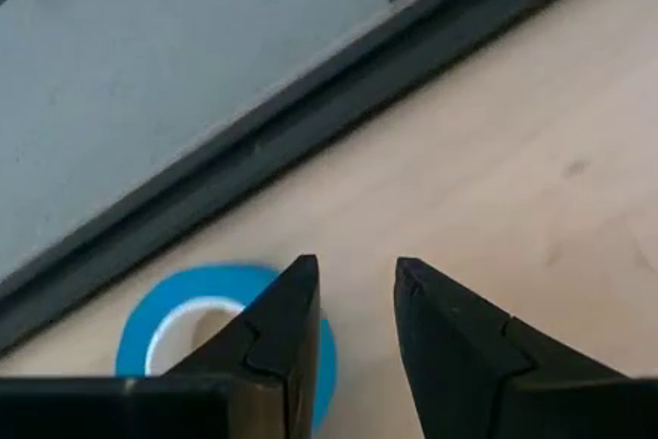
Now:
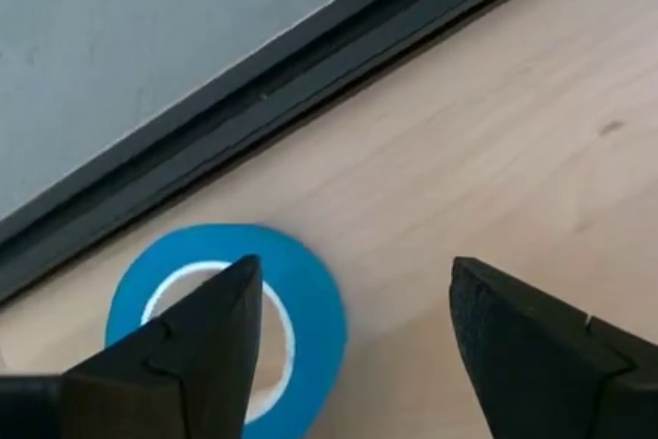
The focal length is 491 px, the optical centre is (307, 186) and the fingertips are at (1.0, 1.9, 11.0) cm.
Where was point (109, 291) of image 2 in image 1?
[119, 327]
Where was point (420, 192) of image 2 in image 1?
[406, 227]
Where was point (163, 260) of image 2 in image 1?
[168, 297]
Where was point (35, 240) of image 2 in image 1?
[53, 280]
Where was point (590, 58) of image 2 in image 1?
[557, 104]
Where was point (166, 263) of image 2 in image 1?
[171, 300]
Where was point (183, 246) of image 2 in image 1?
[186, 283]
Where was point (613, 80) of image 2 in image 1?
[577, 125]
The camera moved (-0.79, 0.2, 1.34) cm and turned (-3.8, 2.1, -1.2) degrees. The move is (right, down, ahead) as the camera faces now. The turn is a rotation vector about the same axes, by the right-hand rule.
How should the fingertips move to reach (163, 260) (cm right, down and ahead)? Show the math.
Match in image 1: (168, 297)
Lens distortion: small
Without the rotation = (168, 297) rotated by (3.8, -2.1, 1.2) degrees = (148, 261)
Parallax in x = 148 - 163 = -15 px
Pixels from centre = 148 - 307 = -159 px
Depth = (focal length * move right - pixels from centre * move ahead) / parallax = (491 * (-0.79) - (-159) * 1.34) / (-15) = (-387.89 - (-213.06)) / (-15) = -174.83 / (-15) = 11.7 cm
Right of the camera = (x - centre x) * depth / focal length = (163 - 307) * 11.7 / 491 = -3.4 cm
Down from the camera = (y - centre y) * depth / focal length = (260 - 186) * 11.7 / 491 = 1.8 cm
Offset = (right, down, depth) - fingertips = (-3.4, 1.8, 11.7) - (1.0, 1.9, 11.0) = (-4.4, -0.1, 0.7) cm
Would closing now pinch that exact spot? maybe
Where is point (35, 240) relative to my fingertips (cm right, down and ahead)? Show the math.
Match in image 1: (53, 280)
Lens distortion: small
Without the rotation = (53, 280) rotated by (3.8, -2.1, 1.2) degrees = (31, 243)
Parallax in x = 31 - 35 = -4 px, too small to triangulate
Depth by eye ~ 14.1 cm
Right of the camera = (x - centre x) * depth / focal length = (35 - 307) * 14.1 / 491 = -7.8 cm
Down from the camera = (y - centre y) * depth / focal length = (240 - 186) * 14.1 / 491 = 1.6 cm
Offset = (right, down, depth) - fingertips = (-7.8, 1.6, 14.1) - (1.0, 1.9, 11.0) = (-8.8, -0.3, 3.1) cm
Would closing now pinch that exact spot? no
